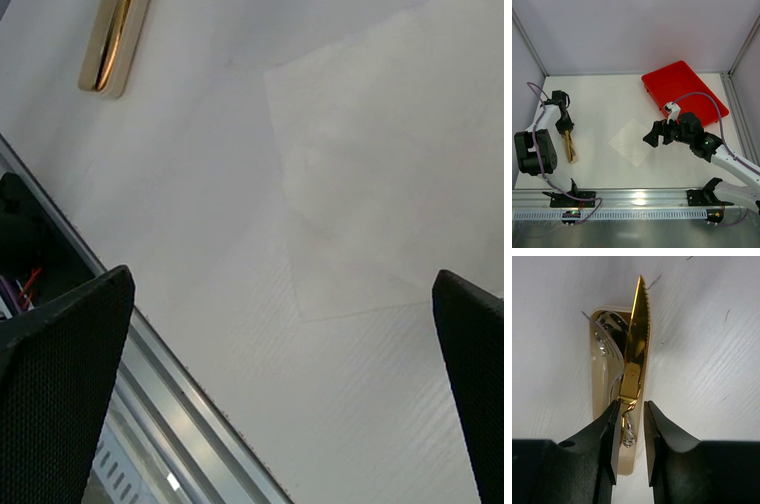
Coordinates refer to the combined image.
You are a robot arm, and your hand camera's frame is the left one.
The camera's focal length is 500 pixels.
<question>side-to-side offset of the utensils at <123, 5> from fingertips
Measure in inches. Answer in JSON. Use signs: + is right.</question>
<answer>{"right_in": -6}</answer>
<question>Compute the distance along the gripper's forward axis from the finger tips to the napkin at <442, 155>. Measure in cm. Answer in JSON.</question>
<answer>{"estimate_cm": 15}</answer>
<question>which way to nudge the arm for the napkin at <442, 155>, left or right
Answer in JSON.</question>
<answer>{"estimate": "right"}</answer>
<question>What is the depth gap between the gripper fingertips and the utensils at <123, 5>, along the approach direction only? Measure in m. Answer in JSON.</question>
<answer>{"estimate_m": 0.38}</answer>
